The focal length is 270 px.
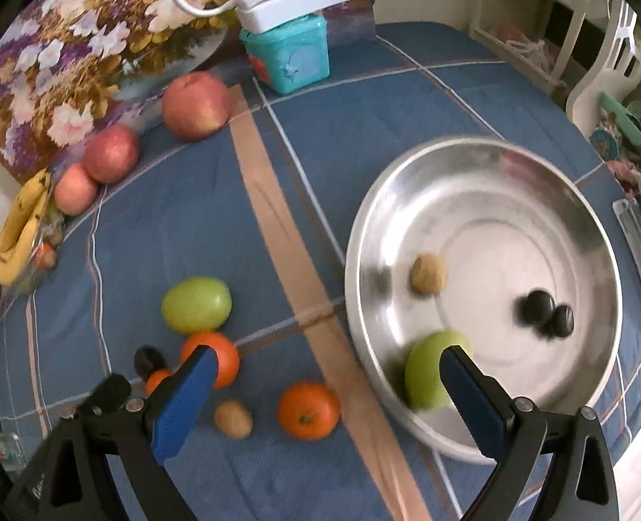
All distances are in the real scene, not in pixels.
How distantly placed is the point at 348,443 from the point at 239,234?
0.169 m

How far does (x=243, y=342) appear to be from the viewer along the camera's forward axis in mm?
175

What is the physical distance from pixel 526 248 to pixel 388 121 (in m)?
0.167

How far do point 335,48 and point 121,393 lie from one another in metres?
0.430

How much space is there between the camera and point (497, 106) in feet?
0.741

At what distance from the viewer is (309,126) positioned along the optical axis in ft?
0.760

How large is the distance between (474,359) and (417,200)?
0.120 metres

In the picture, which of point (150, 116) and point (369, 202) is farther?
point (150, 116)

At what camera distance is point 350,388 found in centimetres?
15.6

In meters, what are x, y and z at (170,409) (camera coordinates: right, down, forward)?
(-0.046, 0.044, 0.063)

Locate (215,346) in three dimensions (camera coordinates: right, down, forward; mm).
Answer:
(-64, 52, 150)

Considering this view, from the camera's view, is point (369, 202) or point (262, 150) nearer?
point (369, 202)

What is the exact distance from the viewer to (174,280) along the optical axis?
19.8 centimetres

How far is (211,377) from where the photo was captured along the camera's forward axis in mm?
96

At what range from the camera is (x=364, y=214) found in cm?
16.1

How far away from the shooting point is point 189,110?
8.34 inches

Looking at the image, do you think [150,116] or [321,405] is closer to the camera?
[321,405]

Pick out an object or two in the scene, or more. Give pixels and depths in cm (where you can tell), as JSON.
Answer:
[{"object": "brown nut-like fruit", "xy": [427, 273], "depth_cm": 15.8}, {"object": "steel bowl", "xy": [591, 242]}, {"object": "kiwi", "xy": [233, 418], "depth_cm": 14.1}, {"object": "floral board", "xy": [65, 58]}, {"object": "green fruit", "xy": [196, 304], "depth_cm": 15.8}, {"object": "teal box", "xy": [288, 58], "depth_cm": 21.9}]
